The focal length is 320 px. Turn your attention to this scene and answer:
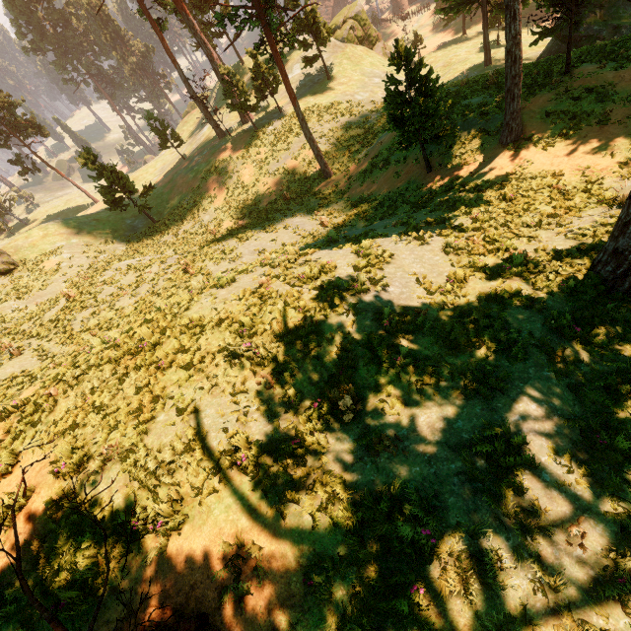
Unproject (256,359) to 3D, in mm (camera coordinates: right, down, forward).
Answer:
(-1305, 976, 7020)

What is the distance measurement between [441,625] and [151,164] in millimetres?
66256

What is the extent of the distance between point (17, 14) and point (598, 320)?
343 ft

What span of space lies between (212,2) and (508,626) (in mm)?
59124

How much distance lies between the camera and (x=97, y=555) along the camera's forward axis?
16.9 ft

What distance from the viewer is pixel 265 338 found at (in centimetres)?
750

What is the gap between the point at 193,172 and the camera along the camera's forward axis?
119 feet

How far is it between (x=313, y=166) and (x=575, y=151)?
20.9m

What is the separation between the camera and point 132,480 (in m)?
5.70

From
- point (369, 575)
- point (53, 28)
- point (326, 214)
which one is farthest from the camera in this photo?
point (53, 28)

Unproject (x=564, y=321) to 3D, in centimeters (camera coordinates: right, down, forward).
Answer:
(530, 14, 672)

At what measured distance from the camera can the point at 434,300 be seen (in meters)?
8.03

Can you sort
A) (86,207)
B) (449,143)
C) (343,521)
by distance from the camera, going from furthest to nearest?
1. (86,207)
2. (449,143)
3. (343,521)

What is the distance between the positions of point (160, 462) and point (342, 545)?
11.8 ft

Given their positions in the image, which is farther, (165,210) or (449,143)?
(165,210)

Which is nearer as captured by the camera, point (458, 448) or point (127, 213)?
point (458, 448)

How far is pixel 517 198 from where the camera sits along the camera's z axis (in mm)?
11820

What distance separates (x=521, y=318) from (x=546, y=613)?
5.12m

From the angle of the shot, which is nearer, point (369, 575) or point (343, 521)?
point (369, 575)

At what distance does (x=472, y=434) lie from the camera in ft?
16.8

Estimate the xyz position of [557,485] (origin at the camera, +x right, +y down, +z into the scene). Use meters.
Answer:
(3.58, 2.52, 4.67)

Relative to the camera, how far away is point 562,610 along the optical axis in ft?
12.2

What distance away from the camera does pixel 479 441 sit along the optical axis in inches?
198
